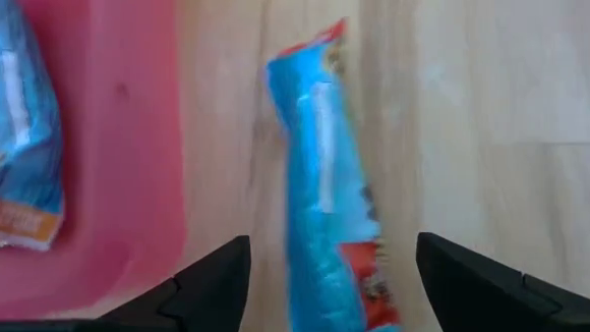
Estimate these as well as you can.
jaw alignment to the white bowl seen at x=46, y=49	Not in view
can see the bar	Yes
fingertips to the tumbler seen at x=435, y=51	No tumbler in view
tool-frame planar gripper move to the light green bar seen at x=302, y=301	Not in view
